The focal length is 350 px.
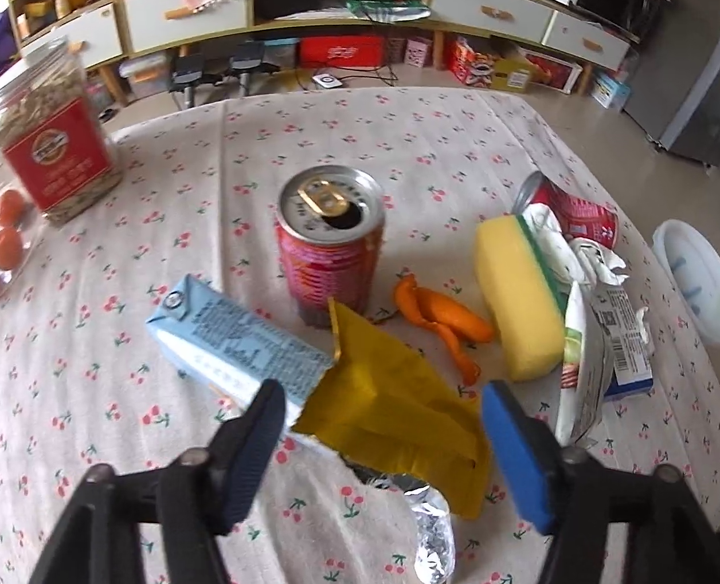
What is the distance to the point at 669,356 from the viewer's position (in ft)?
0.696

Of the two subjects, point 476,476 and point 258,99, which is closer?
point 476,476

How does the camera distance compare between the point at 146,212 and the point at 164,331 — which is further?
the point at 146,212

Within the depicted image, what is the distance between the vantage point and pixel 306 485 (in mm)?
161

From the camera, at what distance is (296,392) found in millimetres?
138

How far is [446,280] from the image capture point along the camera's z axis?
0.233m

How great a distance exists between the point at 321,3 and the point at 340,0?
2.53 inches

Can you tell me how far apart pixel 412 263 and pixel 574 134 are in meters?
1.153

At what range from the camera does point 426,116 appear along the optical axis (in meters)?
0.331

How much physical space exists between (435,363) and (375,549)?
0.372 ft

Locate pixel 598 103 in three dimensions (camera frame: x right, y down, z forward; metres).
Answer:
(1.112, -0.906, 1.210)

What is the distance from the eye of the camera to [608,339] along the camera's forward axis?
17.6cm

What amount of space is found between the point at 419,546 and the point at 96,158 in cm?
35.7

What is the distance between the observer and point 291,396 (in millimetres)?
137

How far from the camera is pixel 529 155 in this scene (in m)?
0.317

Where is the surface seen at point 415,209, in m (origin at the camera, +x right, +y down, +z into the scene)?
(0.042, -0.063, 0.262)

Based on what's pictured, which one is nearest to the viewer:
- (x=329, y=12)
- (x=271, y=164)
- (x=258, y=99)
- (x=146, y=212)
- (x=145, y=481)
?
(x=145, y=481)

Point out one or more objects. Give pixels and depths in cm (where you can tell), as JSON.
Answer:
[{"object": "red label", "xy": [54, 138]}, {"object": "light-blue carton", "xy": [231, 338], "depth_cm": 14.5}, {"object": "yellow wrapper", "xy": [398, 418], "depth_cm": 12.7}, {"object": "upright red can", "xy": [332, 249], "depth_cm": 14.4}, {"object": "yellow sponge", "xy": [518, 298], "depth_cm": 17.6}]
